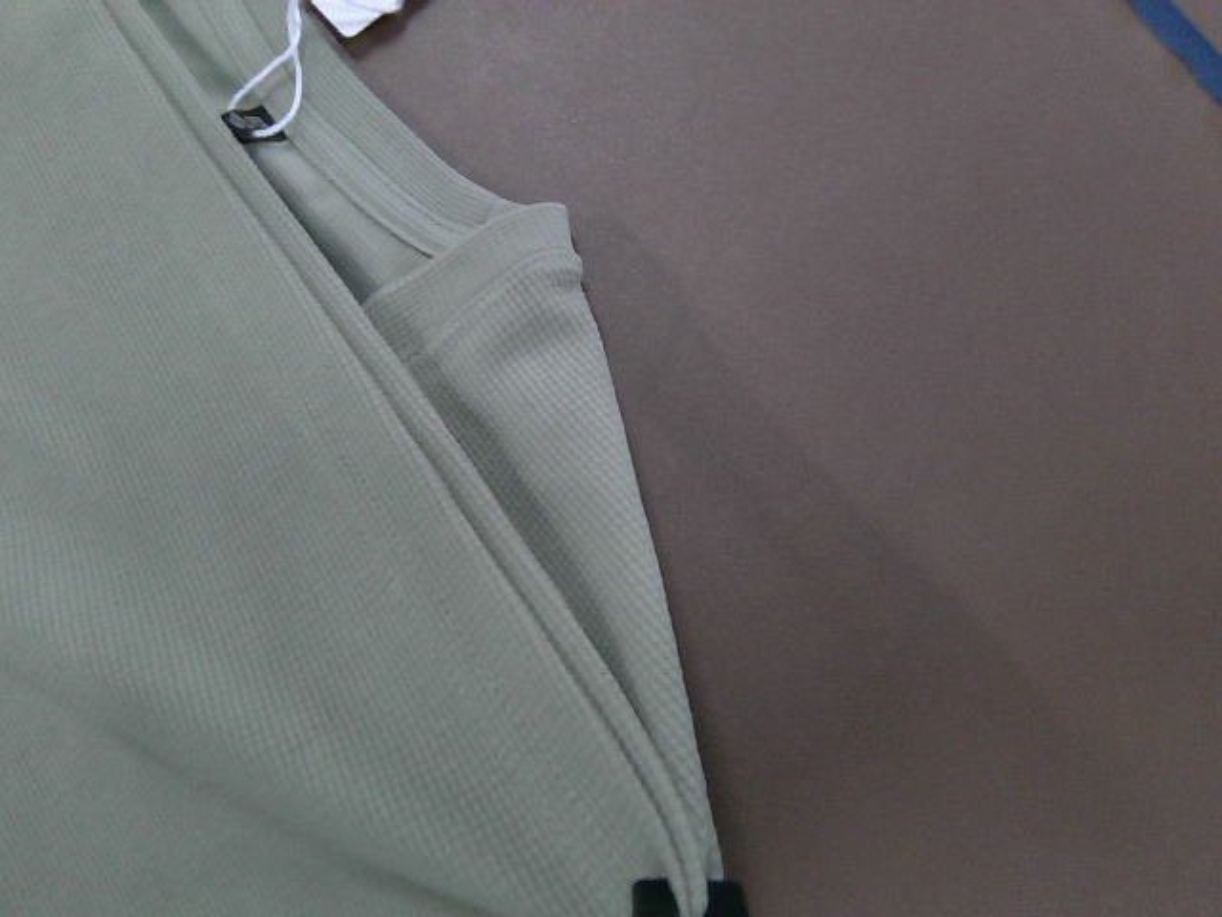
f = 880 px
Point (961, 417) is 0 in above the table.
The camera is 9 in above the table.
